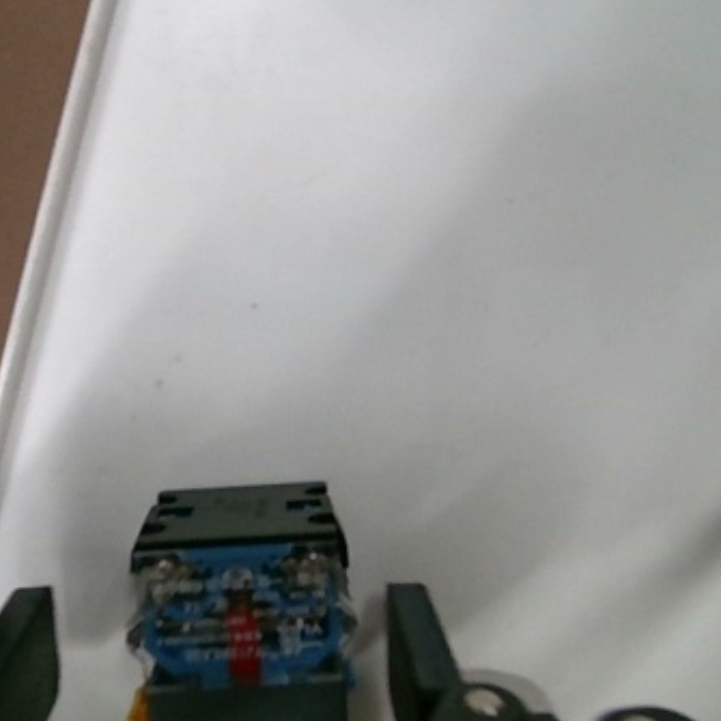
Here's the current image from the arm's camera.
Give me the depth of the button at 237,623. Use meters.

0.135

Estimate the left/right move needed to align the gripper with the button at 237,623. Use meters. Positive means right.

+0.005

